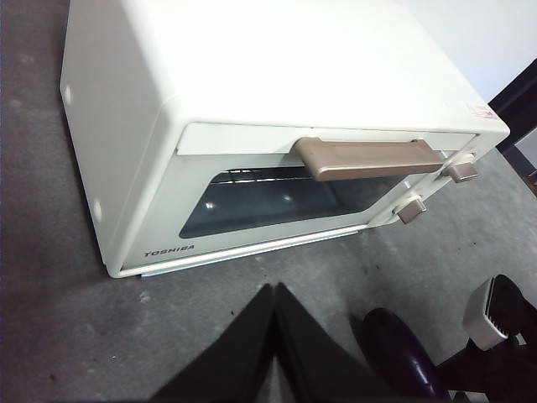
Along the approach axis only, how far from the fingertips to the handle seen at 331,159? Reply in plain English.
The forward offset of the handle seen at 331,159 from the gripper's fingertips along the approach axis is 0.118 meters.

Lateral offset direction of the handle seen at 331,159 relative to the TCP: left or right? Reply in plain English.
Aligning the TCP with the handle seen at 331,159 requires a shift to the right.

